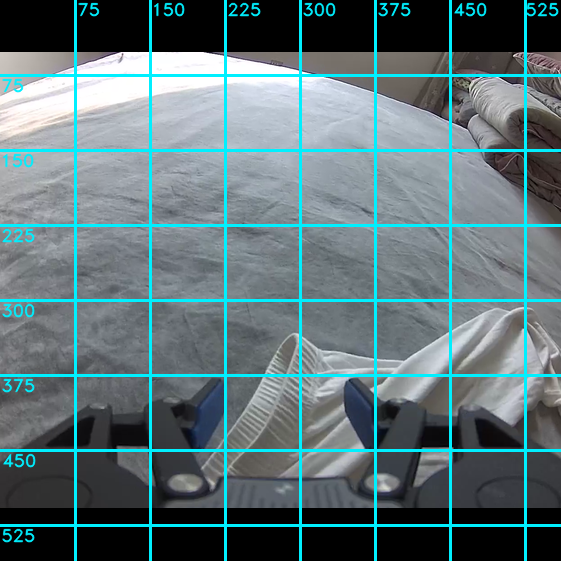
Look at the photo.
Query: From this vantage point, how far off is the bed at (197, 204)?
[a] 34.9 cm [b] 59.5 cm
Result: [a] 34.9 cm
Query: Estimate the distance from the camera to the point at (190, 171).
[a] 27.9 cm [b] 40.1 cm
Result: [b] 40.1 cm
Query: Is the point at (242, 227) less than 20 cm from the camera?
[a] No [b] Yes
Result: [a] No
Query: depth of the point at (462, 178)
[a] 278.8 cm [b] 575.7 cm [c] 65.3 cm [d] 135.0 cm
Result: [c] 65.3 cm
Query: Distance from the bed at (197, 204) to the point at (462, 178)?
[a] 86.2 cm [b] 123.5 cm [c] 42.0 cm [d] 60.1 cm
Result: [d] 60.1 cm
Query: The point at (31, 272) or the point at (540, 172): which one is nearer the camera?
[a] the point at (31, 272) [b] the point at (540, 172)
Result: [a] the point at (31, 272)
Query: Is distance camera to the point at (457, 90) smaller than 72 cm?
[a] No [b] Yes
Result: [a] No
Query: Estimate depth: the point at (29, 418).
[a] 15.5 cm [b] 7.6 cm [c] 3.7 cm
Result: [a] 15.5 cm
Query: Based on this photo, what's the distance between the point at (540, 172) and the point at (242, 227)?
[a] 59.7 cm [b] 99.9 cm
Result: [b] 99.9 cm
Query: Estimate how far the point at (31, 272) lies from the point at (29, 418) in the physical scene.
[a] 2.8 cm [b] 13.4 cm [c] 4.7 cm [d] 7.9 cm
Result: [b] 13.4 cm
